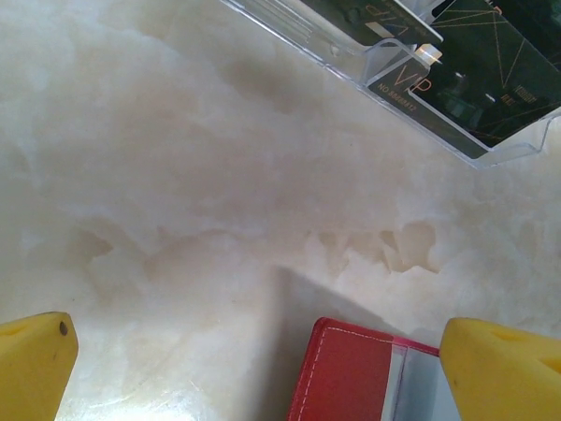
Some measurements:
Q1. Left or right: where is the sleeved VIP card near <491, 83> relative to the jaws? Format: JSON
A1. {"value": "right"}

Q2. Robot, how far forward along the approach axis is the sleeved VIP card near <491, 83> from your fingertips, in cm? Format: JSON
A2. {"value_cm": 10.7}

